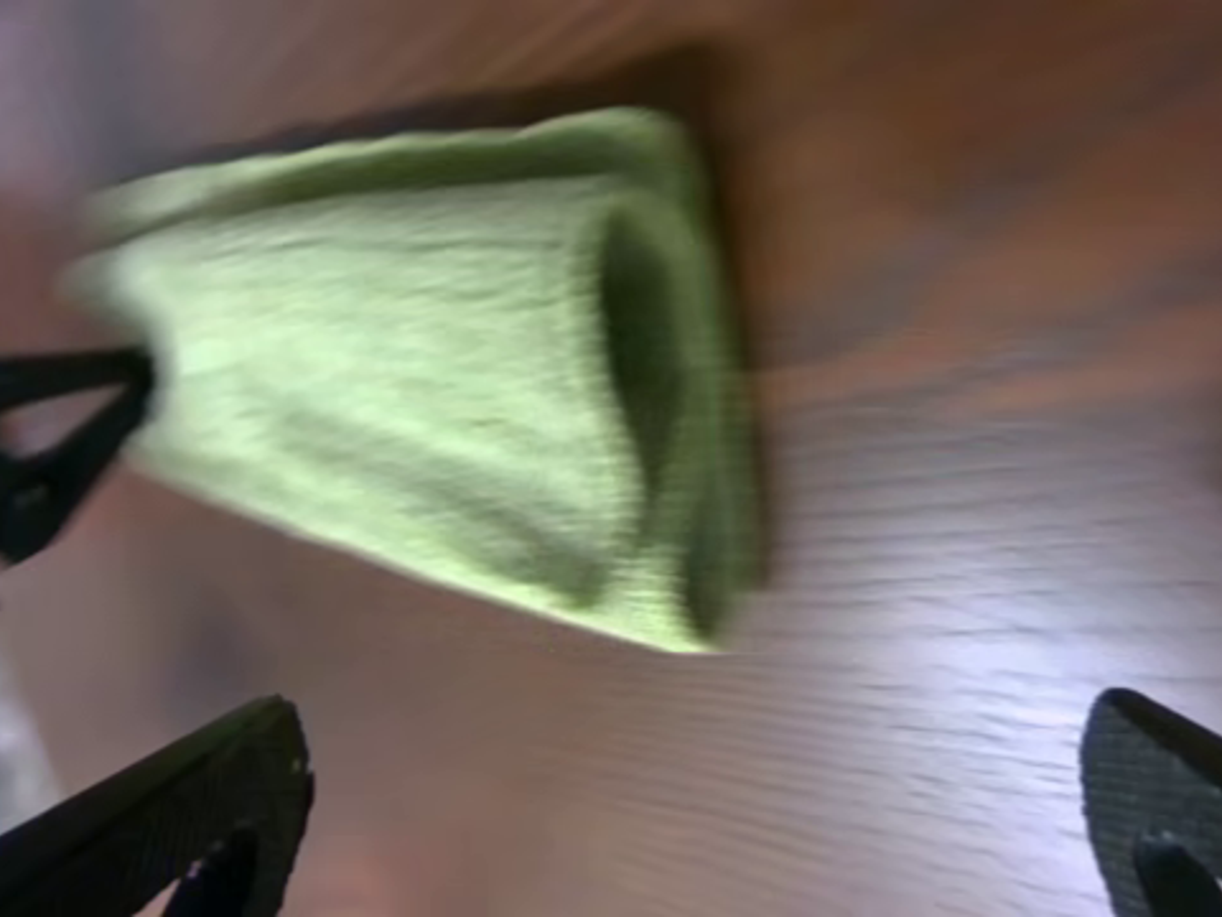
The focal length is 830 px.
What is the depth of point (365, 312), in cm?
18.1
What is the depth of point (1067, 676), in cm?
12.7
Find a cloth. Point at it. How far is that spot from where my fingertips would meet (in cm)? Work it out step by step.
Where the fingertips would meet: pixel (680, 758), depth ~ 9.5 cm
Cloth: pixel (421, 304), depth ~ 16.5 cm
Forward = object depth - fingertip depth = 16.5 - 9.5 = 7.0 cm
Right of the fingertips ~ -5.2 cm
Down from the fingertips ~ -6.5 cm
Total distance = sqrt(forward**2 + right**2 + down**2) = sqrt(7.0**2 + (-5.2)**2 + (-6.5)**2) = 10.9 cm
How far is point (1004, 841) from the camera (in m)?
0.143
